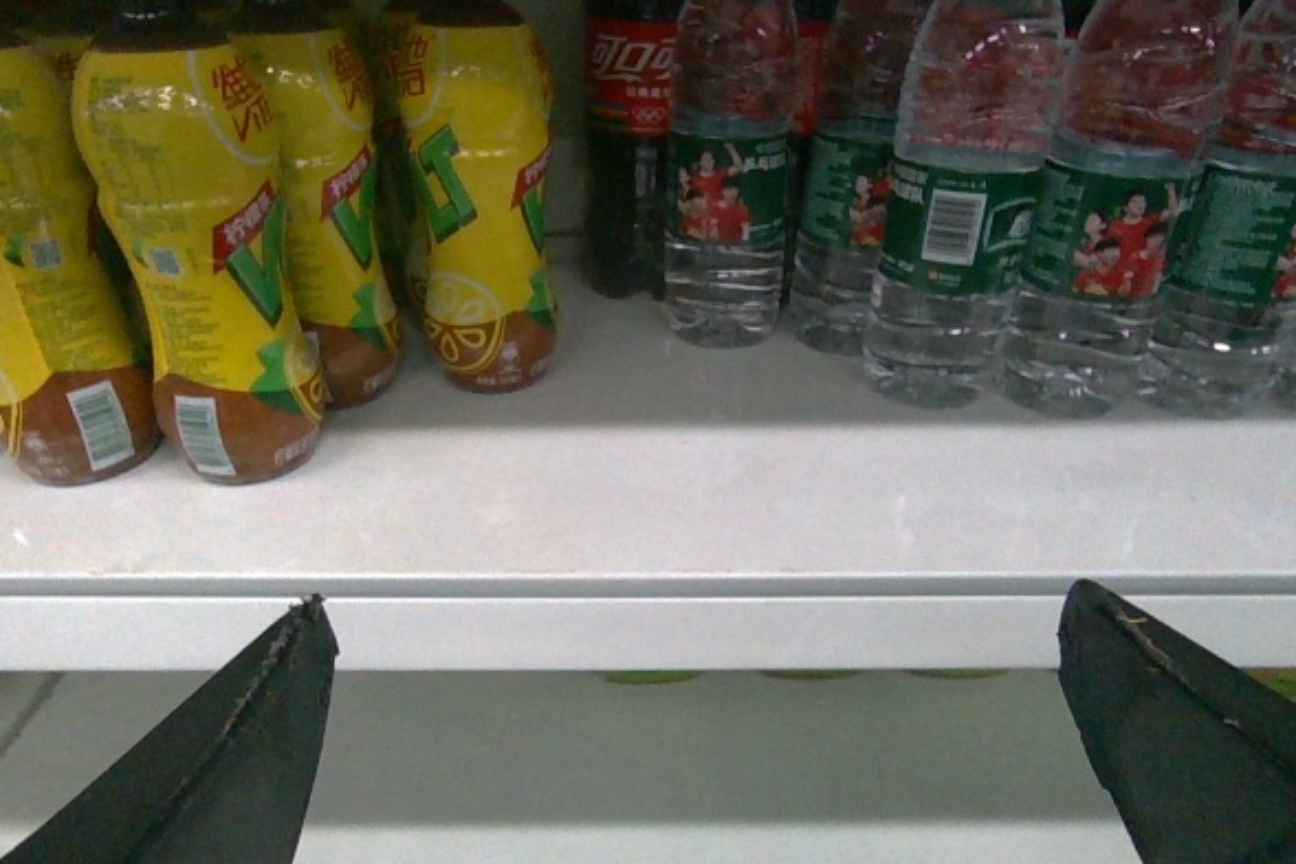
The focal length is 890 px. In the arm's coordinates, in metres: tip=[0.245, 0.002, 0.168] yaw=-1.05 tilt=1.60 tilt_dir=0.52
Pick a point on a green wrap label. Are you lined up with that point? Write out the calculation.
Green wrap label: pixel (956, 223)
Going straight down, the gripper lands: below the picture
Offset right in the picture ≈ 0.141 m
Offset up in the picture ≈ 0.303 m
Picture right, in the arm's axes = (cos(yaw), sin(yaw)) = (cos(-1.05), sin(-1.05)) = (0.498, -0.867)
Picture up, in the arm's axes = (-sin(yaw), cos(yaw)) = (0.867, 0.498)
Move = offset right * picture right + offset up * picture up = 0.141 * (0.498, -0.867) + 0.303 * (0.867, 0.498) = (0.333, 0.029) m
Target = tip + move = (0.245, 0.002) + (0.333, 0.029) = (0.578, 0.031) m
Distance to move = sqrt(0.333^2 + 0.029^2) = 0.334 m
Lined up (within 0.02 m)? 0.334 >= 0.02, so no
